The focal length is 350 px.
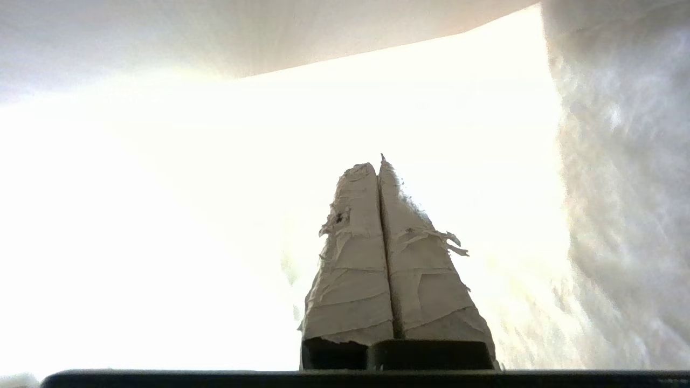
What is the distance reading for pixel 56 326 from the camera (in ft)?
1.488

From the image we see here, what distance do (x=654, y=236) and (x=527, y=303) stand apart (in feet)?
0.684

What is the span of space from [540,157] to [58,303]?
61.8 cm

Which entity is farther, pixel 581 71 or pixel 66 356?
pixel 66 356

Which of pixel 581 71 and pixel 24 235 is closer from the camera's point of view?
pixel 581 71

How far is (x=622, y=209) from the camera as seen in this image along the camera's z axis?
11.16 inches

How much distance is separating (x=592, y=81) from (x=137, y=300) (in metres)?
0.581

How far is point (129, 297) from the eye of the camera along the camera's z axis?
469 mm

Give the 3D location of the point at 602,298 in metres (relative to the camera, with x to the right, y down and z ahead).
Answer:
(0.246, 0.101, 0.329)

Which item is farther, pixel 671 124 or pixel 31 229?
pixel 31 229

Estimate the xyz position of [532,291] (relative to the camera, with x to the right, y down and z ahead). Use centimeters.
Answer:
(22.9, 12.0, 42.5)

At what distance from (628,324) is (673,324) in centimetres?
4.0

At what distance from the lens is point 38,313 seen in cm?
44.5

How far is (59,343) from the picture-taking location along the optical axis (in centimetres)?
45.8

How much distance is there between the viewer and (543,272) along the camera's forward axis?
39.6 centimetres

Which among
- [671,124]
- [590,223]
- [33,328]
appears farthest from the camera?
[33,328]

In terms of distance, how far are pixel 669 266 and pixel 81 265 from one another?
62.9 cm

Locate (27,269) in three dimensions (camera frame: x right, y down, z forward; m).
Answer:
(-0.410, 0.096, 0.433)

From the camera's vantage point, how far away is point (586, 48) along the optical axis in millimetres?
273

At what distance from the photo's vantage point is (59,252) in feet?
1.440

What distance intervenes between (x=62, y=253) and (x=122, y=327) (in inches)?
5.03

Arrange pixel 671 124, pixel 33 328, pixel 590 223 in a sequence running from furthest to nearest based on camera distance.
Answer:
1. pixel 33 328
2. pixel 590 223
3. pixel 671 124

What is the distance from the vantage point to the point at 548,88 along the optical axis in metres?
0.319
